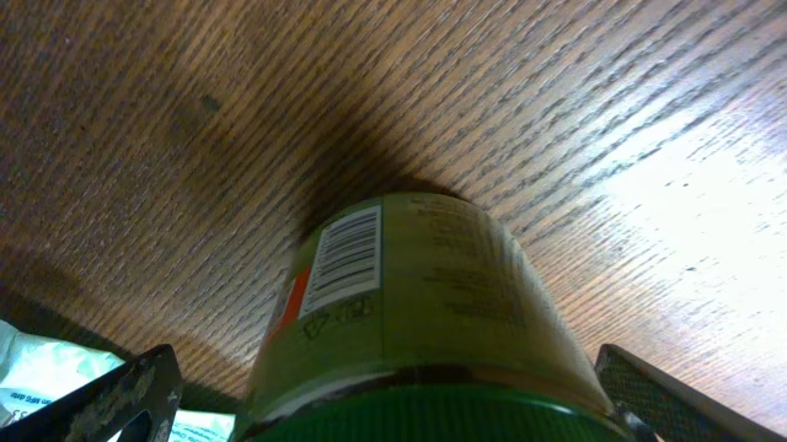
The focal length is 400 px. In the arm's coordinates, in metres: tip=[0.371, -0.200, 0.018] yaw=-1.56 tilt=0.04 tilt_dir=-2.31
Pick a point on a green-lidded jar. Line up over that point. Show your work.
Green-lidded jar: at (419, 350)
Going straight down, the gripper lands at: (387, 300)
Error right in the image ~ 0.003 m
Error up in the image ~ 0.032 m, ignoring height (the point only appears below the landing spot because of the viewpoint)
Image right, in the arm's axes = (cos(yaw), sin(yaw)) = (cos(-1.56), sin(-1.56)) = (0.011, -1.000)
Image up, in the arm's axes = (-sin(yaw), cos(yaw)) = (1.000, 0.011)
Move = error right * image right + error up * image up = 0.003 * (0.011, -1.000) + 0.032 * (1.000, 0.011) = (0.032, -0.003) m
New position = tip + move = (0.371, -0.200) + (0.032, -0.003) = (0.403, -0.203) m
Distance to move = sqrt(0.032**2 + (-0.003)**2) = 0.032 m
Lined up before the move (within 0.02 m)? 0.032 >= 0.02, so no
